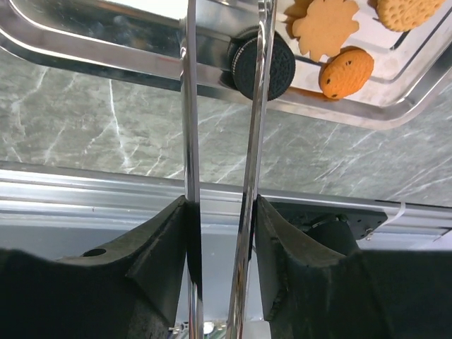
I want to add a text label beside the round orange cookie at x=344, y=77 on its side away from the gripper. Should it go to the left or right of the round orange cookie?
right

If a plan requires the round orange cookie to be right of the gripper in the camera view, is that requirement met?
yes

